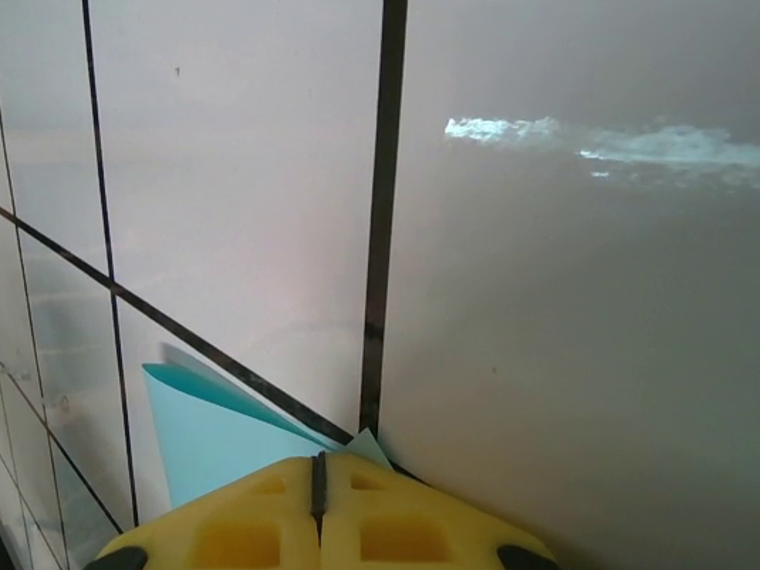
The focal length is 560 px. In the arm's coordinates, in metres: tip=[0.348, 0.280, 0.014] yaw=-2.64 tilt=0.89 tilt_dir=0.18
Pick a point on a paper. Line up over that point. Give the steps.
Paper: at (210, 431)
Where the gripper would land: (340, 477)
Gap right in the picture ≈ -0.038 m
Gap up in the picture ≈ -0.005 m, ignoring height (the point only appears above the landing spot because of the viewpoint)
Picture right, in the arm's axes = (cos(yaw), sin(yaw)) = (cos(-2.64), sin(-2.64)) = (-0.877, -0.481)
Picture up, in the arm's axes = (-sin(yaw), cos(yaw)) = (0.481, -0.877)
Move = gap right · picture right + gap up · picture up = -0.038 · (-0.877, -0.481) + (-0.005) · (0.481, -0.877) = (0.031, 0.023) m
New position = tip + move = (0.348, 0.280) + (0.031, 0.023) = (0.379, 0.303) m
Distance to move = √(0.031² + 0.023²) = 0.039 m
Lined up to begin with (within 0.02 m)? 0.039 ≥ 0.02, so no
